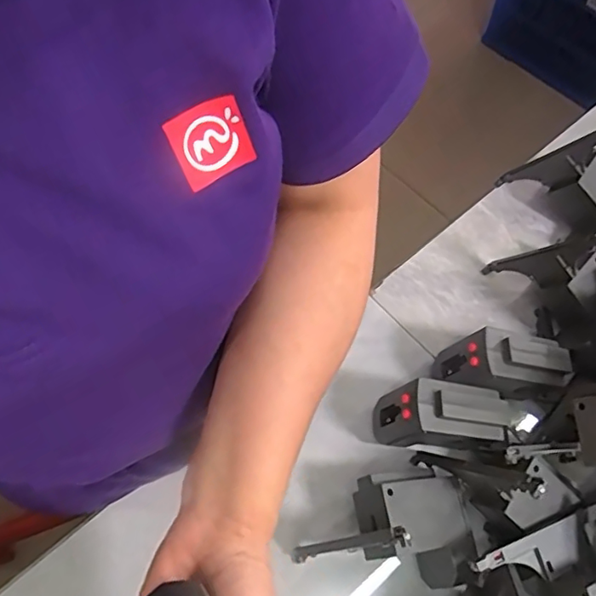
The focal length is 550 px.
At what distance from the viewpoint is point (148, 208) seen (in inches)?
7.92

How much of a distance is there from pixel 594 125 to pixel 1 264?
0.682m

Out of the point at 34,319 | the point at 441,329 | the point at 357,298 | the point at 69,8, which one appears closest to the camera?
the point at 69,8

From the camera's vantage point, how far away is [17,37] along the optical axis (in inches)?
6.18

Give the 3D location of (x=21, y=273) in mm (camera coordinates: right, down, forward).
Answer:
(-97, -9, 193)

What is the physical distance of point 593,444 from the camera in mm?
387

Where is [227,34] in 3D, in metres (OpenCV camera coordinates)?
(-0.023, -0.087, 0.182)

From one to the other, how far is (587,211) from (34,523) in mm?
1156

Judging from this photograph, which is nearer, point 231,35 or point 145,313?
point 231,35

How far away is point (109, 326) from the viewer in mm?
224

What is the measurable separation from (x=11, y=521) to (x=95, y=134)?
45.87 inches

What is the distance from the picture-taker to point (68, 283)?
0.204m

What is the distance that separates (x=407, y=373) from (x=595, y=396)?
6.26 inches

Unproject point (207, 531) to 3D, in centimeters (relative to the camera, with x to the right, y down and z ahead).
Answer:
(-4.8, 12.4, 29.1)

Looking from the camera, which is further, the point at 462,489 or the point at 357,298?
the point at 462,489

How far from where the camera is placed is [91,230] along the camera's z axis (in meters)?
0.197

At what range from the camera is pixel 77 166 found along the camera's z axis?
183 millimetres

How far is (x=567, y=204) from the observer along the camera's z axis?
0.554 meters

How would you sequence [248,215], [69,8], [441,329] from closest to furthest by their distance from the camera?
[69,8]
[248,215]
[441,329]

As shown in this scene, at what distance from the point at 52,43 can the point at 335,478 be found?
393 mm

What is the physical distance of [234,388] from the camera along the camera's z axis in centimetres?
31.3

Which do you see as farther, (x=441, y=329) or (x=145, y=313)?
(x=441, y=329)

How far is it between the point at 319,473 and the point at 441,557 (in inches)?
4.59
